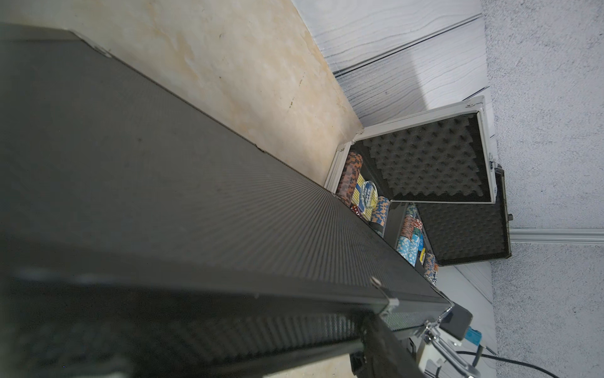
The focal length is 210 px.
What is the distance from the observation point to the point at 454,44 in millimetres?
375

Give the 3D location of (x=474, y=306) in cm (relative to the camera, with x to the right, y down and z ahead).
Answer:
(53.8, 33.6, 67.2)

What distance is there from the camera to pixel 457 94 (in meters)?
0.429

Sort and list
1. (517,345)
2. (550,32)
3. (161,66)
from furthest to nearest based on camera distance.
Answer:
(517,345), (550,32), (161,66)

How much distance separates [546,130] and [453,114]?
1.039ft

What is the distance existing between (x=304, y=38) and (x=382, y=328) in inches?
17.67

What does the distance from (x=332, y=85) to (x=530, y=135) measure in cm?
43.1

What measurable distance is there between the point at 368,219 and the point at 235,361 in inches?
17.31

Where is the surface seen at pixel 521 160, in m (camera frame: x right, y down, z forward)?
(0.507, -0.074, 0.495)

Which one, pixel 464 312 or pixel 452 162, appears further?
pixel 452 162

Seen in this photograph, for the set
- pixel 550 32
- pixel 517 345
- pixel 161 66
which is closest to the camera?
pixel 161 66

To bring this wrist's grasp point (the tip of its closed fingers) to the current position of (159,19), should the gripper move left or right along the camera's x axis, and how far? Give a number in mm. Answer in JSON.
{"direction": "left", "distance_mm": 155}

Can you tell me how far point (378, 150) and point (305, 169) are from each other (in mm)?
158

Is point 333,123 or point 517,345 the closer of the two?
point 333,123

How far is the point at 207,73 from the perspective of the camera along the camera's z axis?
258 mm

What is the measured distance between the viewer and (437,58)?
393 mm

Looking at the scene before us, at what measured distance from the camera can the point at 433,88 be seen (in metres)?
0.429

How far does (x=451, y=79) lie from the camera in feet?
1.356

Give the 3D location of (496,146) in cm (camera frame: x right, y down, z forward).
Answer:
(44.6, -10.5, 49.3)

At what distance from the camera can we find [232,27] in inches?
11.25

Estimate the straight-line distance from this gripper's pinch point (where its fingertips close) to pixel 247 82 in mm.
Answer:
294

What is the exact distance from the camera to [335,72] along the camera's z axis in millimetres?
449

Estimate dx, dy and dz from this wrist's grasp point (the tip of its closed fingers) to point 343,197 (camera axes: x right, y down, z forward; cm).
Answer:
(6.7, -4.4, 27.8)

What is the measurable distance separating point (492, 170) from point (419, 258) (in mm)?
379

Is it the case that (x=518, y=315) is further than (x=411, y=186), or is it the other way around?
(x=518, y=315)

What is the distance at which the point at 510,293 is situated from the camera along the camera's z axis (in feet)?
2.124

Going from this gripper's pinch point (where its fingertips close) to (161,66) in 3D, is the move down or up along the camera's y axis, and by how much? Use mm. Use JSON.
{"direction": "up", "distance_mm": 175}
